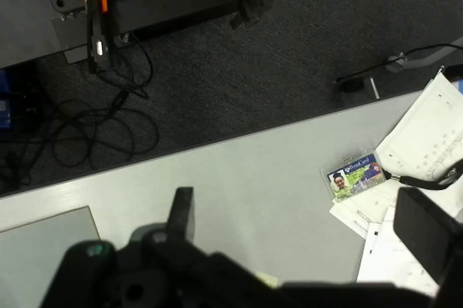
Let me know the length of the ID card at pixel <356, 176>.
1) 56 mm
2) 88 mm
2
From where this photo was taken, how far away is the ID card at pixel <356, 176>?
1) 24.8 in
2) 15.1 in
1
